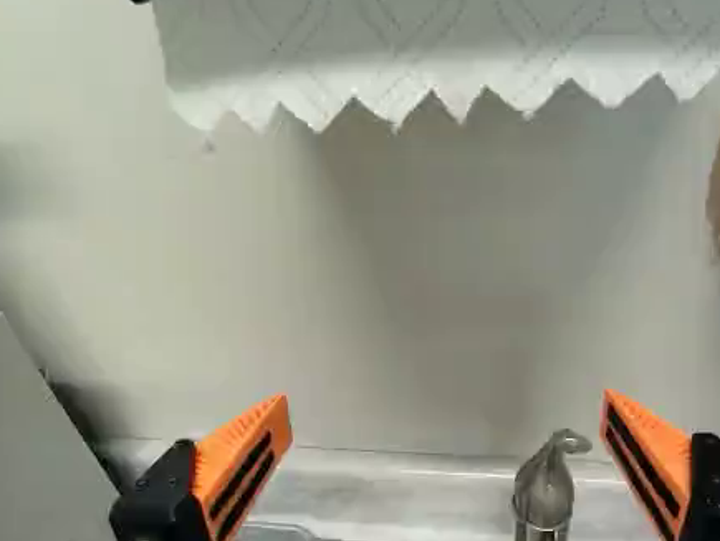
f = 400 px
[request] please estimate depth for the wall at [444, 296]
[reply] Depth: 35.6 cm.
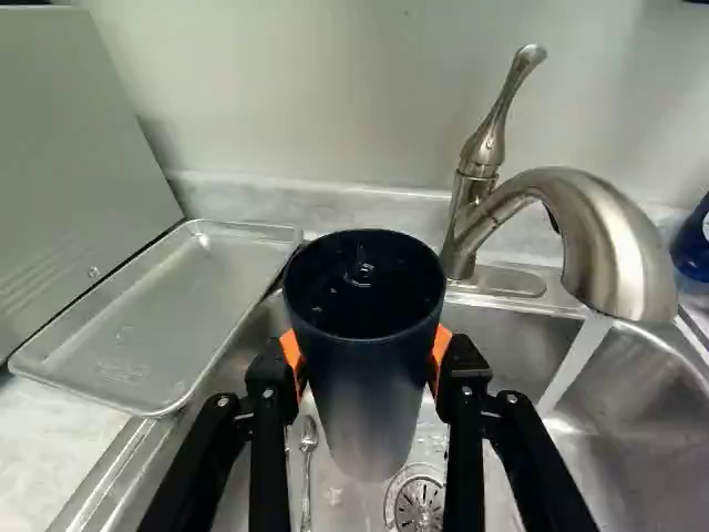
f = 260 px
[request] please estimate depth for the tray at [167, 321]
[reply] Depth: 34.9 cm.
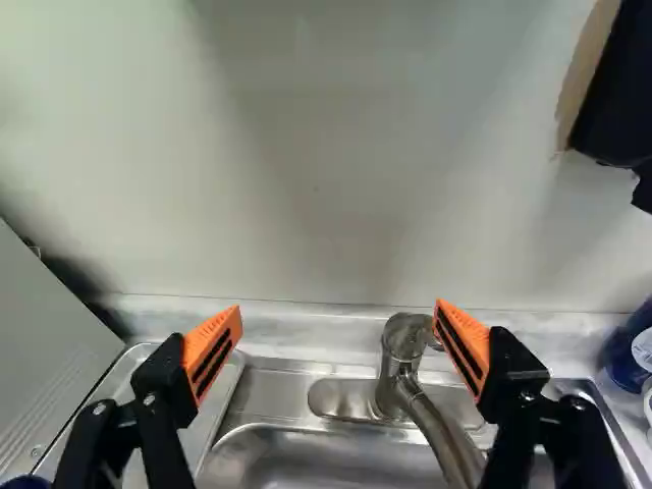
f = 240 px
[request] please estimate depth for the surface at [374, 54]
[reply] Depth: 20.3 cm.
